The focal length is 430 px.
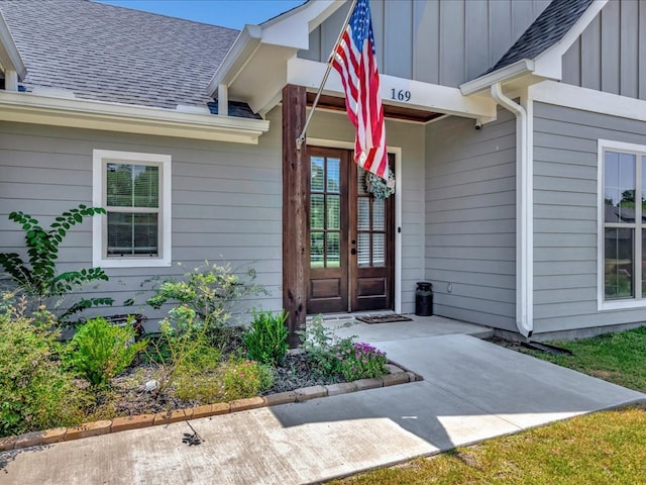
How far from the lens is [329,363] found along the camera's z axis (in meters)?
3.67

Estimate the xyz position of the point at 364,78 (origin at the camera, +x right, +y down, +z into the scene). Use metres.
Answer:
(0.35, -1.37, 3.58)

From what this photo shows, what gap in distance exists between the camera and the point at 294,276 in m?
4.11

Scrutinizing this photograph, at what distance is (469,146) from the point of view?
5.75 m

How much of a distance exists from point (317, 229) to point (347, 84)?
2.66 m

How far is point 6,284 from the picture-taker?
438 centimetres

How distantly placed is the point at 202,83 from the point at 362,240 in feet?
10.00

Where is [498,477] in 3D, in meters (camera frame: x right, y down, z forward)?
(0.93, 1.25, 2.29)

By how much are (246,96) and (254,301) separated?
255cm

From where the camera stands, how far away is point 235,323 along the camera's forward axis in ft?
17.4

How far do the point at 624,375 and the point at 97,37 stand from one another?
7.38m

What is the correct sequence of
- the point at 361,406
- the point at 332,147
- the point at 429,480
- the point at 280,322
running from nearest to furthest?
1. the point at 429,480
2. the point at 361,406
3. the point at 280,322
4. the point at 332,147

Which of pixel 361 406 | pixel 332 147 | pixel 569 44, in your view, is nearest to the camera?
pixel 361 406

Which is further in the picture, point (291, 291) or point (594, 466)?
point (291, 291)

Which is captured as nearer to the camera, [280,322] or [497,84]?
[280,322]

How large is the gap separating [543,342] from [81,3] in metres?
8.37

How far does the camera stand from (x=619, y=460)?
245 centimetres

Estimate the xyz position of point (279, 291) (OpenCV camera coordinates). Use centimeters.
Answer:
(-57, 64, 562)

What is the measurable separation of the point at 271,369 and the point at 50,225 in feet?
9.12

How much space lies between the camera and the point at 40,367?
2.78m

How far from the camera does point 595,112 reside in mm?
5551

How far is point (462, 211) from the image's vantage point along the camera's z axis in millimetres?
5859

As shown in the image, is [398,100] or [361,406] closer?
[361,406]
